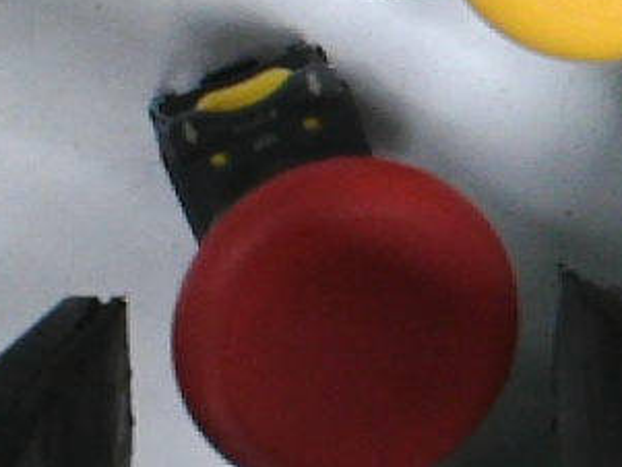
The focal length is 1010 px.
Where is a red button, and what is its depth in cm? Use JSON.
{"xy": [346, 321], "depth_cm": 10.9}
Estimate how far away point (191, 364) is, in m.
0.108
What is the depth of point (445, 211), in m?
0.110
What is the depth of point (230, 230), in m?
0.106
